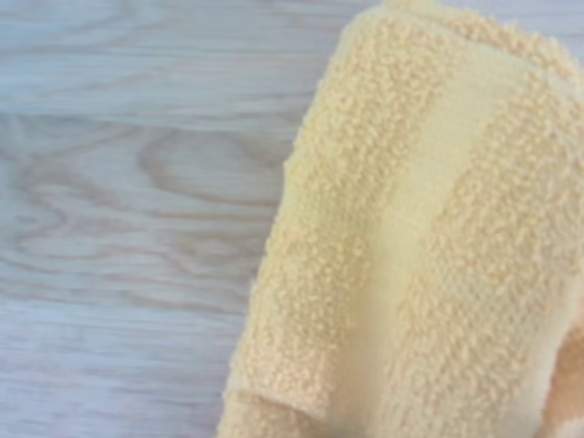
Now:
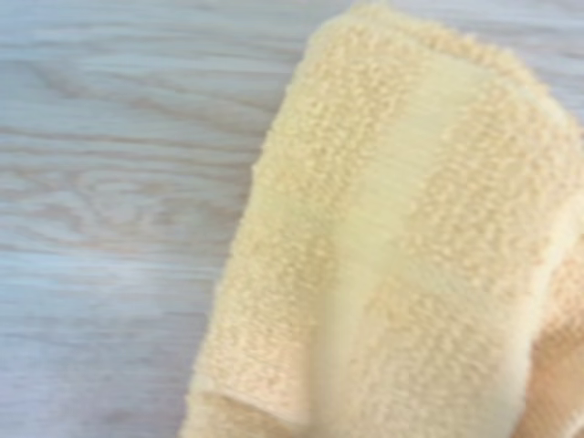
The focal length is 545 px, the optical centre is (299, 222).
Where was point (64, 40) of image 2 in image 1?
[262, 109]
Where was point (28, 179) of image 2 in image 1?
[230, 243]
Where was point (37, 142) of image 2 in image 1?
[238, 208]
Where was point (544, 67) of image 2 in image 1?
out of view
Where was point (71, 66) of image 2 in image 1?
[268, 133]
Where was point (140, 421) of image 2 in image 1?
out of view
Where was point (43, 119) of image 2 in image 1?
[243, 186]
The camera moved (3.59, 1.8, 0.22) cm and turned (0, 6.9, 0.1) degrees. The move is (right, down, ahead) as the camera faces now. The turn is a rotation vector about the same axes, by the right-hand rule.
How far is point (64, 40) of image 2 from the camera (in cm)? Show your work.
In image 1: (262, 109)
Lens distortion: small
Corrected for the turn = (262, 109) rotated by (0, -6.9, -0.1) degrees = (195, 107)
Shift in x = 195 - 64 = 131 px
Pixels from centre = 195 - 299 = -104 px
Depth = (focal length * move right - pixels from centre * move ahead) / shift = (545 * 3.59 - (-104) * 0.22) / 131 = (1956.55 - (-22.88)) / 131 = 1979.43 / 131 = 15.1 cm
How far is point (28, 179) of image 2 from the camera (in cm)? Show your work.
In image 1: (230, 243)
Lens distortion: small
Corrected for the turn = (230, 243) rotated by (0, -6.9, -0.1) degrees = (162, 244)
Shift in x = 162 - 28 = 134 px
Pixels from centre = 162 - 299 = -137 px
Depth = (focal length * move right - pixels from centre * move ahead) / shift = (545 * 3.59 - (-137) * 0.22) / 134 = (1956.55 - (-30.14)) / 134 = 1986.69 / 134 = 14.8 cm
